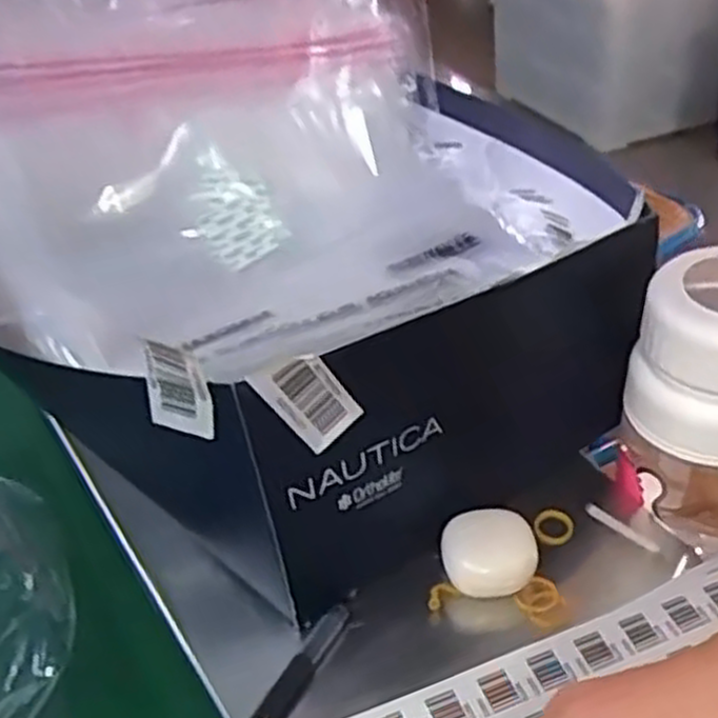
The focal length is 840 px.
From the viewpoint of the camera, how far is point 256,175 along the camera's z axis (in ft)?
1.822

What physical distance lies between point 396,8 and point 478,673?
42.9 cm

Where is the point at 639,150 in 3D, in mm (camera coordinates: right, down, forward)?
(770, -560, 2306)

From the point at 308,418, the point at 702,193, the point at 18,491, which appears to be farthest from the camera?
the point at 702,193

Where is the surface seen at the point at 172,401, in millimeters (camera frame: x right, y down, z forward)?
(-68, 19, 339)

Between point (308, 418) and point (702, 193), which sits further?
point (702, 193)

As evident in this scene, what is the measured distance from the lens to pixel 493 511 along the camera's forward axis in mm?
416

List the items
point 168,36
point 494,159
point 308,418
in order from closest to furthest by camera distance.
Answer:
1. point 308,418
2. point 168,36
3. point 494,159

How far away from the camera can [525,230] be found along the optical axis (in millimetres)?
553

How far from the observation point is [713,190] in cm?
218.3

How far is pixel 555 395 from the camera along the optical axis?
49.2 centimetres

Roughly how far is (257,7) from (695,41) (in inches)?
77.31

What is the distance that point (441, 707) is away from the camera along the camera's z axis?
13.74 inches

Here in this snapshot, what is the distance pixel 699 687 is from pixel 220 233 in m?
0.381

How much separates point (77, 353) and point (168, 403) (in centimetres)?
15.5

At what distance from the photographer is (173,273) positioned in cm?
50.4

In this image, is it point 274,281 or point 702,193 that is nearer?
point 274,281

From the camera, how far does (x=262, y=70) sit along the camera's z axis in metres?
0.559

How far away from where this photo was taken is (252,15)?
0.552 m

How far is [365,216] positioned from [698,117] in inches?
84.23

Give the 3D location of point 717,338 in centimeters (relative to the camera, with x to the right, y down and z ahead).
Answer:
(16.6, -1.0, 37.4)

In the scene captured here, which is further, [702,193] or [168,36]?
[702,193]

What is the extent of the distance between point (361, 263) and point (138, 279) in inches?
5.06
